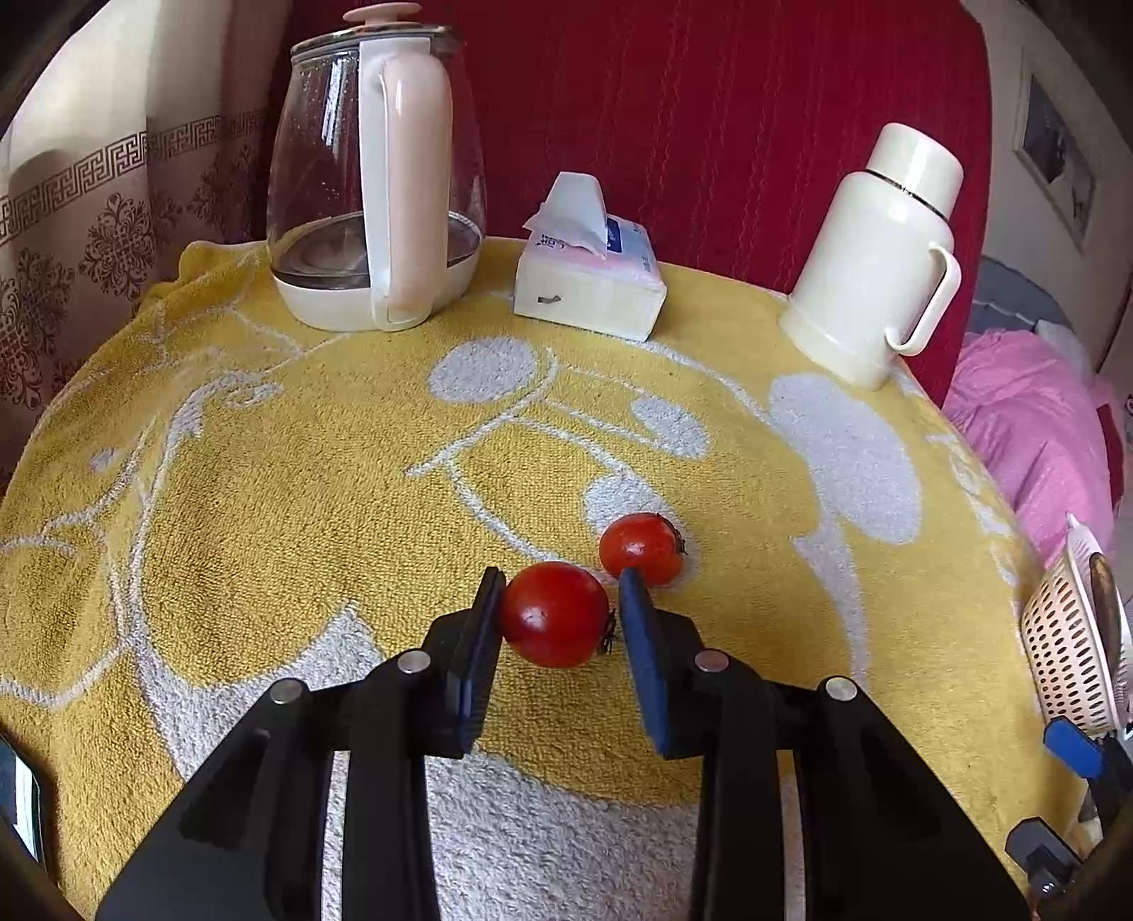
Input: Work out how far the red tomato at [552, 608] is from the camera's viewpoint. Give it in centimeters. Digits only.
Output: 10.3
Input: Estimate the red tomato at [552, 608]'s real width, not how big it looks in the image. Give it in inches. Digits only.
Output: 1.1
